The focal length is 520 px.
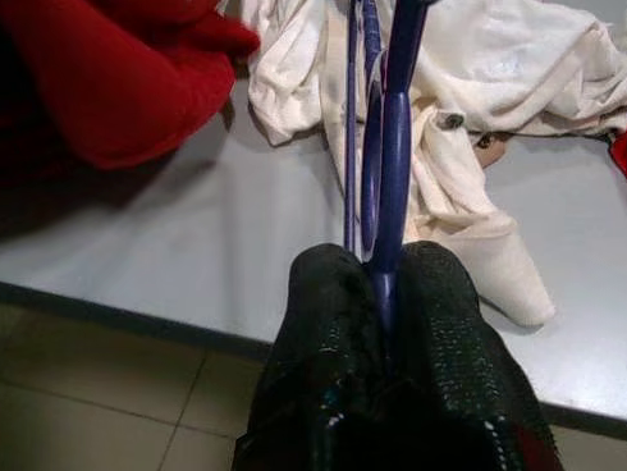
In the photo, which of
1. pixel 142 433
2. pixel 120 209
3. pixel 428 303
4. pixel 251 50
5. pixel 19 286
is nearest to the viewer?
pixel 428 303

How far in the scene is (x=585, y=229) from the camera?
1.023 ft

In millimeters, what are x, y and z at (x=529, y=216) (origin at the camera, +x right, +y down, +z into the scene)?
(130, -11, 313)

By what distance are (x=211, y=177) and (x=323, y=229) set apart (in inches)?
2.72

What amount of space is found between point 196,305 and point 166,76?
96 millimetres

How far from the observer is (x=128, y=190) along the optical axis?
27.4 cm

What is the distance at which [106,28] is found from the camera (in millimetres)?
176

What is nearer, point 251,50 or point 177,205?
point 177,205

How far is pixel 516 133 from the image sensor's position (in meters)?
0.379

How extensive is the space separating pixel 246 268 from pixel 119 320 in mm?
59

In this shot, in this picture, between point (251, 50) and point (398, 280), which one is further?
point (251, 50)

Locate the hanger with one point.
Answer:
(389, 120)

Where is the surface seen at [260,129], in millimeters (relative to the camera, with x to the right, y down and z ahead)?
(-34, -66, 332)

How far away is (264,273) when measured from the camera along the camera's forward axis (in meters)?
0.248

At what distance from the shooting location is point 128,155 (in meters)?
0.222

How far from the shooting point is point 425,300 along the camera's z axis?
73 mm

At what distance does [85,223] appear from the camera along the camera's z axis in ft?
0.832

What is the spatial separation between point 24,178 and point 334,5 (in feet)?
0.780
